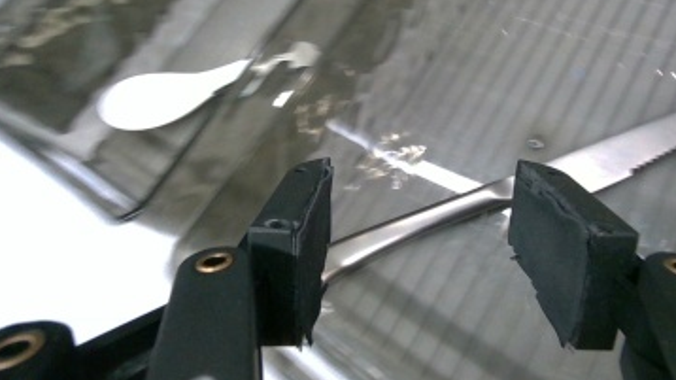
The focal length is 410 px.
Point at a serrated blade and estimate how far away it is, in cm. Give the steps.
Pixel: (603, 163)
Opposite edges: (649, 121), (662, 155)
Size in the image = √((662 - 649)² + (155 - 121)²) = 36 px
Real size ≈ 1.7 cm
Distance = focal length × real size / size in the image = 410 × 1.7 / 36 = 19.4 cm
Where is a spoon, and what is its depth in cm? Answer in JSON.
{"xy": [150, 99], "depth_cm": 25.7}
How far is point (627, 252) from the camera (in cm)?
6.8
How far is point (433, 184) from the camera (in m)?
0.204
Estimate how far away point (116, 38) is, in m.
0.289
